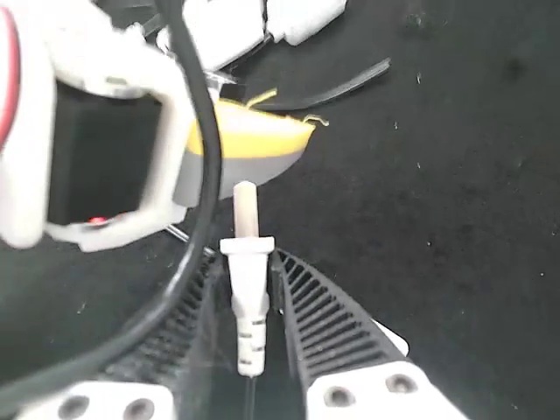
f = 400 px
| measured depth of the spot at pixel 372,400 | 7 cm |
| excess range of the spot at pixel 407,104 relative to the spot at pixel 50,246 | 4 cm |
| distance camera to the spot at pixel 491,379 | 19 cm |
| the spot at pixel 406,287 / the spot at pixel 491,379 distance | 5 cm |
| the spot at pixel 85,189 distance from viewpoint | 9 cm |
